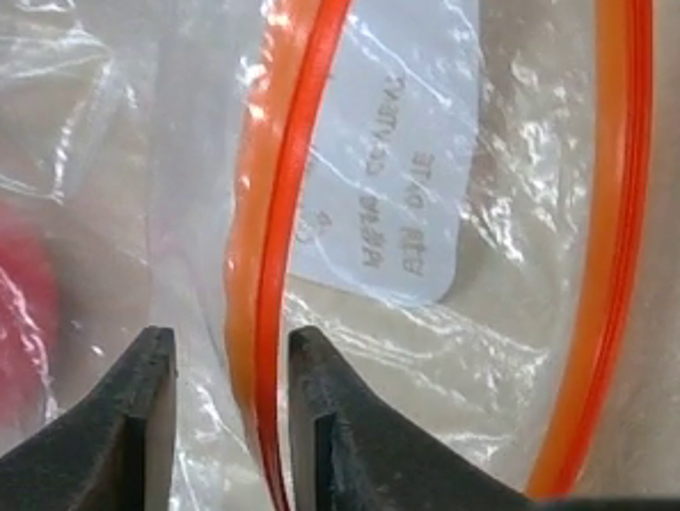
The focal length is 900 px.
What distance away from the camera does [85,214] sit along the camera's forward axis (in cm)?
26.1

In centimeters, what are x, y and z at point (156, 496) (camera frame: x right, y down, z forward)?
(-2.3, 3.1, 11.3)

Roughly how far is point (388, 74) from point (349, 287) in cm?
5.1

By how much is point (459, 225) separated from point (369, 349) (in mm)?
37

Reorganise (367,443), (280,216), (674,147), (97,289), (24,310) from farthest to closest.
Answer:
(97,289) > (24,310) > (674,147) > (280,216) > (367,443)

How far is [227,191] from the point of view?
0.239m

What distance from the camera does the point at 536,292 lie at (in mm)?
199

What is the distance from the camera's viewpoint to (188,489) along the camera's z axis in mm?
239

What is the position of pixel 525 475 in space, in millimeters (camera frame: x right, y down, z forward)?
(39, 47, 199)

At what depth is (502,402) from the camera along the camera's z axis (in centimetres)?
20.2

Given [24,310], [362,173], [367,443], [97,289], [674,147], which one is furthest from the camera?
[97,289]

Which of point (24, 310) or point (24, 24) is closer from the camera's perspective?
point (24, 310)

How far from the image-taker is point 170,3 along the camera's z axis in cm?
25.0

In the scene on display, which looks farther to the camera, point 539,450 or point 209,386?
point 209,386

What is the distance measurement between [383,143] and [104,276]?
0.097 meters

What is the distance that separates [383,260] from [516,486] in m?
0.058

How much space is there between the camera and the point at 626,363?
0.190 m

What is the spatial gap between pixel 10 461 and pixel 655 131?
0.147 m

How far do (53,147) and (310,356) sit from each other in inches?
6.67

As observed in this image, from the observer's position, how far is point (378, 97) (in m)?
0.213

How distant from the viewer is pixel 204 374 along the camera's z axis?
0.785 ft

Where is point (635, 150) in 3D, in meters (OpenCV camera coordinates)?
(0.058, -0.021, 0.186)
